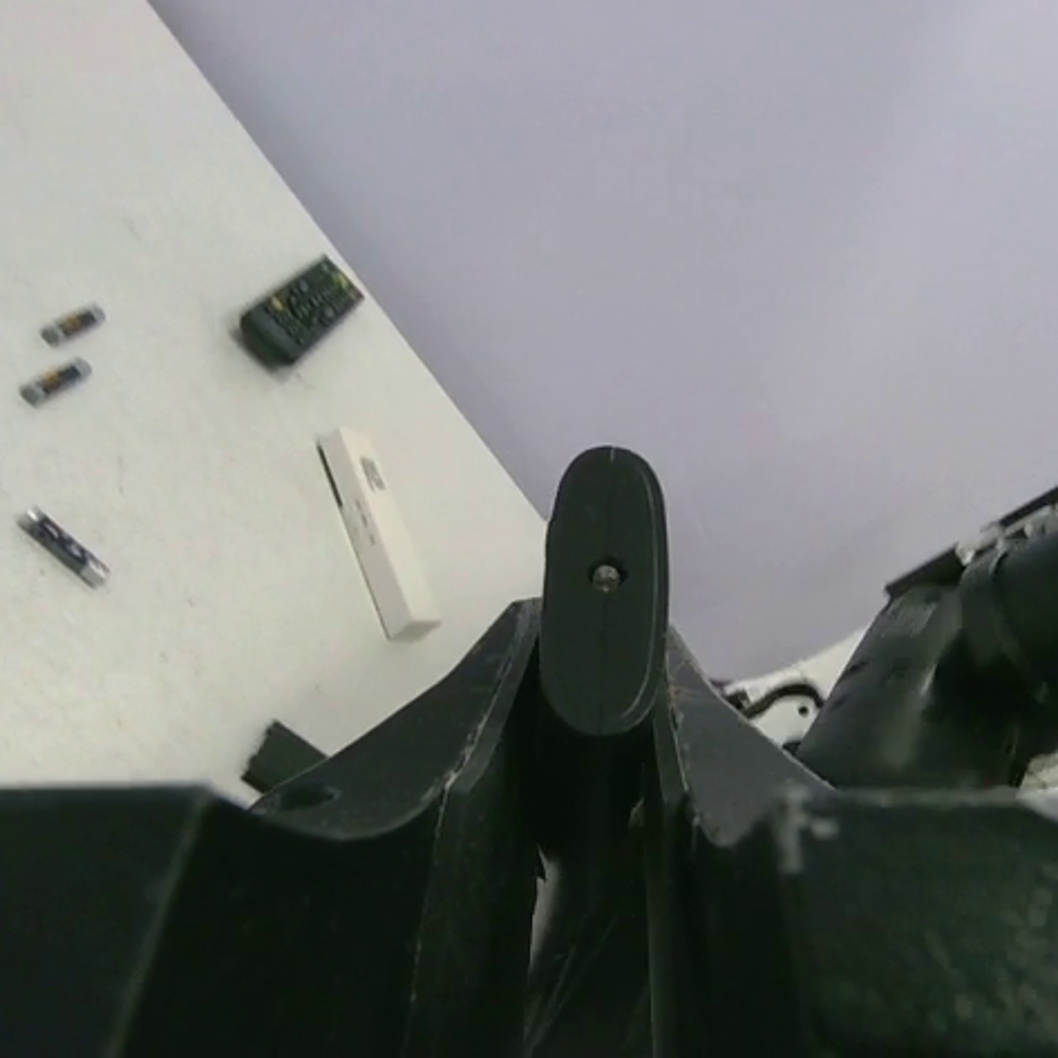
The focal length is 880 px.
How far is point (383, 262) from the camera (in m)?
0.81
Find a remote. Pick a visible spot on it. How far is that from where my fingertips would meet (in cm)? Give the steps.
Where the fingertips would meet: at (596, 632), depth ≈ 14.9 cm
Remote: at (296, 318), depth ≈ 62.3 cm
Forward = object depth − fingertip depth = 62.3 − 14.9 = 47.4 cm
Right of the fingertips ≈ -23.0 cm
Down from the fingertips ≈ -16.8 cm
Total distance = √(forward² + right² + down²) = √(47.4² + (-23.0)² + (-16.8)²) = 55.3 cm
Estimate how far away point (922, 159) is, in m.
0.71
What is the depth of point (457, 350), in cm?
82.6
